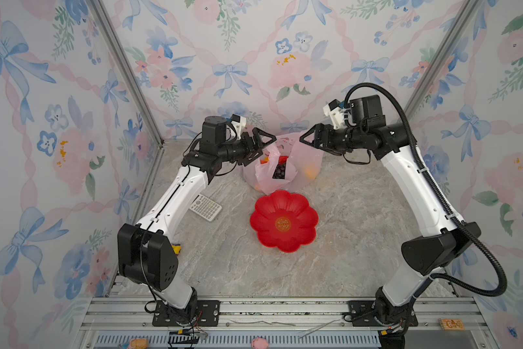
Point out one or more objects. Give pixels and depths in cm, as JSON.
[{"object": "pink small object", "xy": [258, 342], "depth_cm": 69.3}, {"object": "aluminium front rail", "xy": [449, 322], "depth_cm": 73.4}, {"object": "small wooden tag", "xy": [449, 324], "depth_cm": 73.2}]
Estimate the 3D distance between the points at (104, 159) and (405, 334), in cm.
110.4
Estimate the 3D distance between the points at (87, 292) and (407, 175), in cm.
96.2
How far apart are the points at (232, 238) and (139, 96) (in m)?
0.718
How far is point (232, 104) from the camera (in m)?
1.121
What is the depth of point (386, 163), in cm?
52.7
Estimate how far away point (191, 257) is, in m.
0.869
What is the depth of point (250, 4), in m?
0.826
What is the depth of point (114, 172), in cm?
90.6
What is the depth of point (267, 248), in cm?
87.4
